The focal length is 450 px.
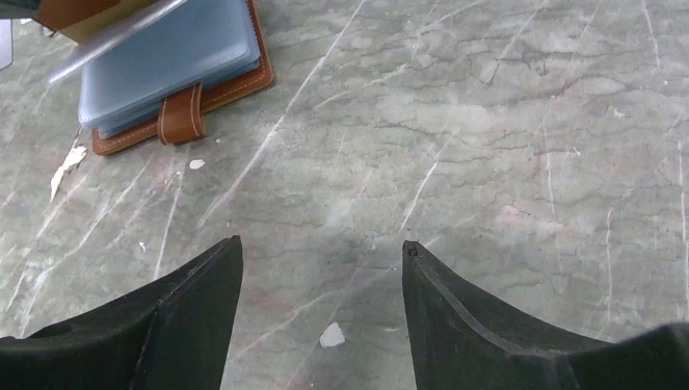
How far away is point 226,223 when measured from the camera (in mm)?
204

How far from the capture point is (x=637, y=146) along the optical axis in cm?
16.7

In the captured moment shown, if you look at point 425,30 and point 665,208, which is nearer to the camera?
point 665,208

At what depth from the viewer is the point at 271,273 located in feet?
0.624

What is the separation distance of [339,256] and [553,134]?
9.7 cm

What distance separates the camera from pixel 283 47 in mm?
228

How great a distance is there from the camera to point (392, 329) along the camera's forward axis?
0.556 feet

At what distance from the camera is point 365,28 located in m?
0.217

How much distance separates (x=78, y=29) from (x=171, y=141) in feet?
0.266

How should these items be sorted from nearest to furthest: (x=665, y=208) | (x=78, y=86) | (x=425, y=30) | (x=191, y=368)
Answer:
1. (x=191, y=368)
2. (x=665, y=208)
3. (x=425, y=30)
4. (x=78, y=86)

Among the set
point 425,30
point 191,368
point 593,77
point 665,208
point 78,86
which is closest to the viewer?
point 191,368

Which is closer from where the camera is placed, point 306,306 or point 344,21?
point 306,306

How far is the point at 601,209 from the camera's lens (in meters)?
0.163

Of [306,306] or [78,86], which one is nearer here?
[306,306]

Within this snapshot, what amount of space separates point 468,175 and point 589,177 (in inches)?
1.71

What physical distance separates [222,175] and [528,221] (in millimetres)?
135

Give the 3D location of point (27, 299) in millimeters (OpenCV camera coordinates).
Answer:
(-159, 52, 222)

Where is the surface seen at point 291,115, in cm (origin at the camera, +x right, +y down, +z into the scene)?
(-2.5, -3.7, 21.3)

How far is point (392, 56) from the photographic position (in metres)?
0.208

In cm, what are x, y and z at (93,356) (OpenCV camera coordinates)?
(-3.4, 2.2, 6.0)

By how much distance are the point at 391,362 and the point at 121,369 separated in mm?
117

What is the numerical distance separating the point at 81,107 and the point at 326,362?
17.4 cm

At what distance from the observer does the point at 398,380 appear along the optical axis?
0.163 meters
